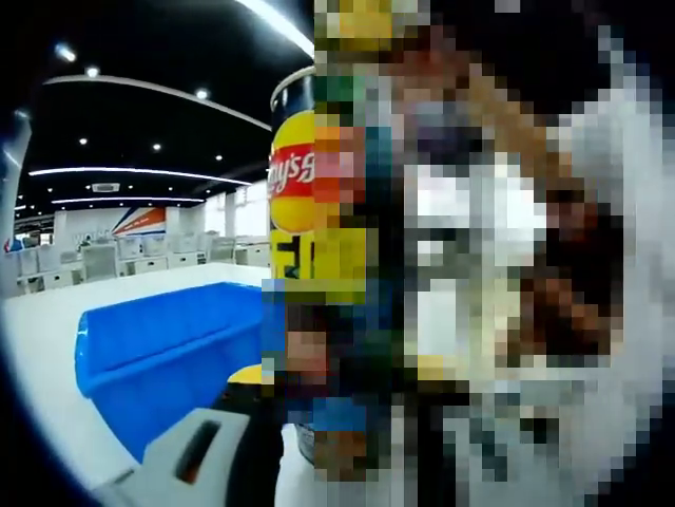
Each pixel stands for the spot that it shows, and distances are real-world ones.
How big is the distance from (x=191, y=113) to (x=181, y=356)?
3.654m

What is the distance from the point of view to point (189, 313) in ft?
0.753

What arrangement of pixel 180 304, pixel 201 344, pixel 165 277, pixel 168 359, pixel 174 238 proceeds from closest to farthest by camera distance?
1. pixel 168 359
2. pixel 201 344
3. pixel 180 304
4. pixel 165 277
5. pixel 174 238

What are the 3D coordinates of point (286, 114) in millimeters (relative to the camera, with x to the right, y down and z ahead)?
(-32, -80, 103)

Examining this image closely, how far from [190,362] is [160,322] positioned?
0.520ft

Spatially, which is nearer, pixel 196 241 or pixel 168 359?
pixel 168 359

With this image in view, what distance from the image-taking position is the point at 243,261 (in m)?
2.744

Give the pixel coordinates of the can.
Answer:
(293, 180)

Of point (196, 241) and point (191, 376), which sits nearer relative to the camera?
point (191, 376)

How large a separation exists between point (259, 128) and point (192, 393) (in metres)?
3.971

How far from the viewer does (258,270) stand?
84.6 cm

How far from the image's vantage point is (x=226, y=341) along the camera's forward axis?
12.4cm

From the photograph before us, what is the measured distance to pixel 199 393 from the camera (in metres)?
0.101

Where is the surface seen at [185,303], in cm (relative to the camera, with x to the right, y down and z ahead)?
(-20.3, 5.9, 22.6)

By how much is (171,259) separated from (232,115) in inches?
89.44

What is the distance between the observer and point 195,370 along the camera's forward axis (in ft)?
0.329

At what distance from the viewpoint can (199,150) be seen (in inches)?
126.94

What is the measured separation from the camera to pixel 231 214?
490.0 centimetres
